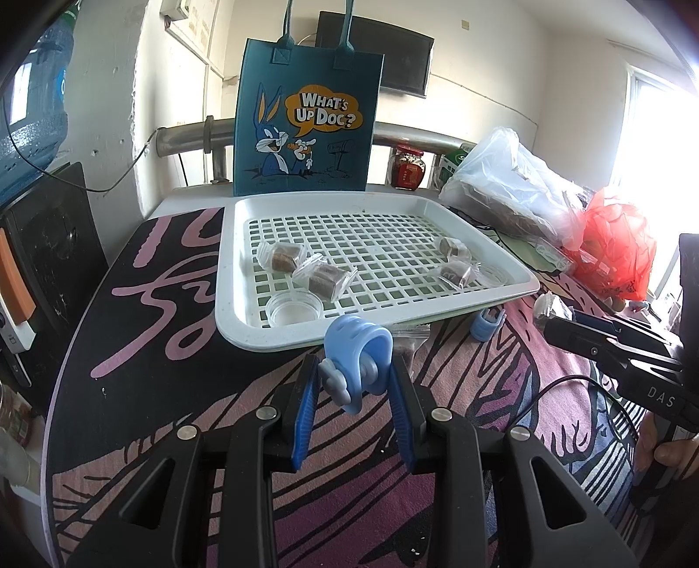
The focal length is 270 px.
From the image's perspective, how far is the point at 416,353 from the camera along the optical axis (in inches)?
7.78

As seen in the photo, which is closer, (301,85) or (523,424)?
(523,424)

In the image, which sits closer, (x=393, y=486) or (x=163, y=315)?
(x=393, y=486)

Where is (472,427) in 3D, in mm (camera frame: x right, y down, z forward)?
(37, 41, 69)

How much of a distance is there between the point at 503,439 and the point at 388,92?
181.5 centimetres

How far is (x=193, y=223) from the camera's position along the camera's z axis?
1.020 feet

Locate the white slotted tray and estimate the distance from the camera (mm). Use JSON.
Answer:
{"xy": [279, 341], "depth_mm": 144}

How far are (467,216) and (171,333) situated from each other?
0.517 meters

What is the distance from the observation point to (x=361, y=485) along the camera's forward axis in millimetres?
116

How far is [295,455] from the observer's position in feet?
0.219

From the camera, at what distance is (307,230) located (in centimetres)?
31.1

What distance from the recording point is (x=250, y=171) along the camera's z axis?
0.415 m

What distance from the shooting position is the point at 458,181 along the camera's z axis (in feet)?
1.600

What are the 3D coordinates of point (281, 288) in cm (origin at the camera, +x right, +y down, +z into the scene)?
(-5.8, -0.4, 22.0)

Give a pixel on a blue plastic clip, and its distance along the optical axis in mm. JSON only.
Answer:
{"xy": [355, 355], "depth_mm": 98}

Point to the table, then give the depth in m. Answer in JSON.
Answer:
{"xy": [144, 349], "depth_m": 0.155}

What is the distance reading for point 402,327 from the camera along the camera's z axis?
0.169m

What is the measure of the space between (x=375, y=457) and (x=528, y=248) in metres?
0.448

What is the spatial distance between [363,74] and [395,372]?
0.500 meters

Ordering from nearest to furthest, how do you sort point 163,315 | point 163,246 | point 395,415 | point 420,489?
point 395,415
point 420,489
point 163,315
point 163,246
